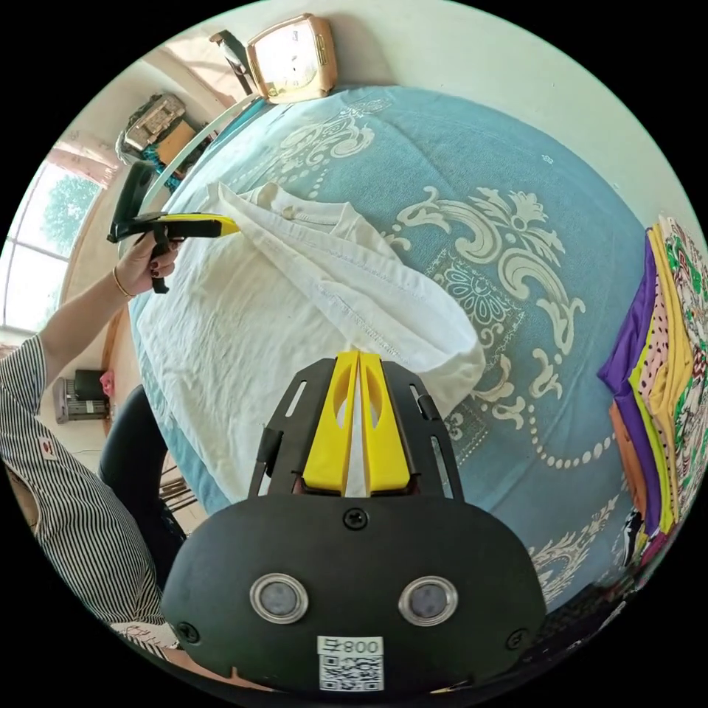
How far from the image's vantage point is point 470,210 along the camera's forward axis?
0.172 metres

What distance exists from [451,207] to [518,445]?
258 mm

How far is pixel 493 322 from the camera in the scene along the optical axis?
16.7 cm

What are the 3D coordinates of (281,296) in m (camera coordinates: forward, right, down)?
(0.222, -0.086, -0.073)

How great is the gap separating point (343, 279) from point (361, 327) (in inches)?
2.20

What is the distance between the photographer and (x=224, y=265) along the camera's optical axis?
25.8 centimetres

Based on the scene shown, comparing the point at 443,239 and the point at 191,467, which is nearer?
the point at 443,239

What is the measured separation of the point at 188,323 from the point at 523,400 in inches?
18.27

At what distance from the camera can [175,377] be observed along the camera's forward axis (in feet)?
0.893

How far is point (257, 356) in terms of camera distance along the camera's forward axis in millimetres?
225

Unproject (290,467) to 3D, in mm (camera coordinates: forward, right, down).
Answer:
(61, -22, 36)

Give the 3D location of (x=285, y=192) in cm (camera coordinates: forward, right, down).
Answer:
(23.3, -10.5, -24.8)

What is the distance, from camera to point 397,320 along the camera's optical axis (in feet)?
0.602

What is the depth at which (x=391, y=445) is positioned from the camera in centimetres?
6.9

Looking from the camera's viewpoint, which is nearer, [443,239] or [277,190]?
[443,239]

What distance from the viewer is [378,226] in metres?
0.202

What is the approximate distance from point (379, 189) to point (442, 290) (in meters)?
0.160

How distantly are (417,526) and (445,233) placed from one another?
0.239 meters

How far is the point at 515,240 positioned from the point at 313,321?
239 millimetres

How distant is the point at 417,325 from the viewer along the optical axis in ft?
0.586

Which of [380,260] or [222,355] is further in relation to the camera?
[222,355]
